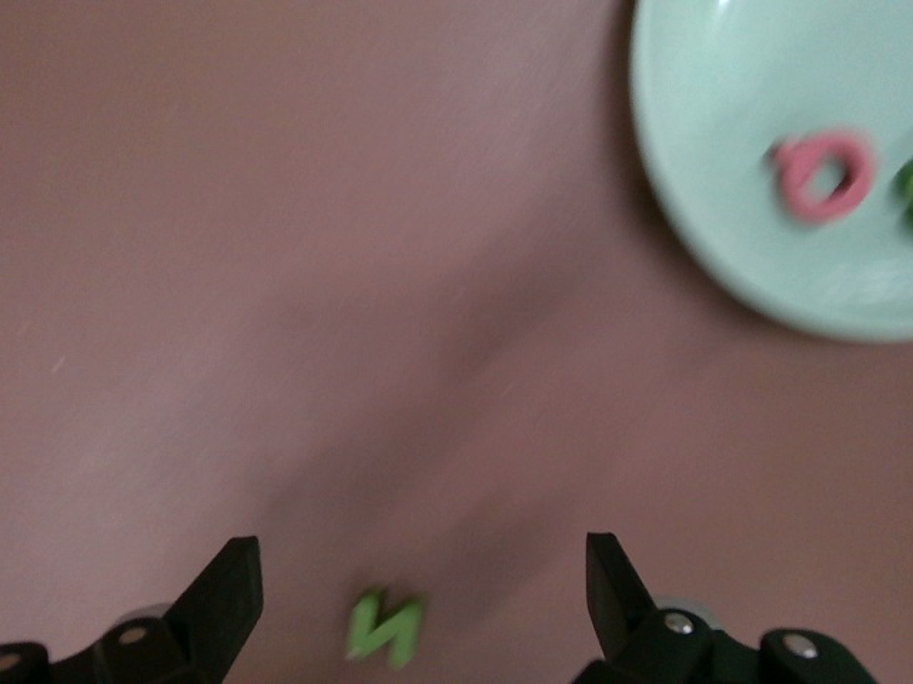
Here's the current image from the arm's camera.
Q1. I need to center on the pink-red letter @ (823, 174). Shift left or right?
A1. right

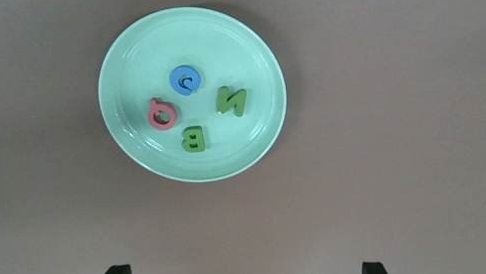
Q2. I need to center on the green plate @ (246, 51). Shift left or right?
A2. left

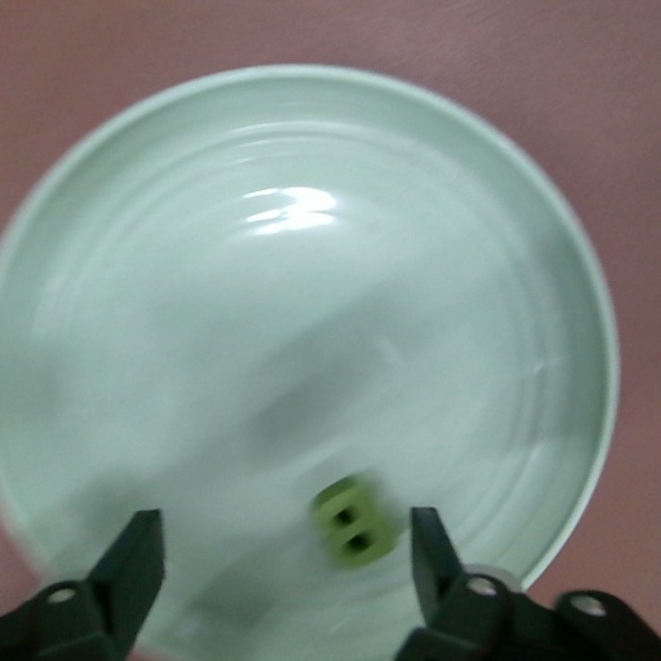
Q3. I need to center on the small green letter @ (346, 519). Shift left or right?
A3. right

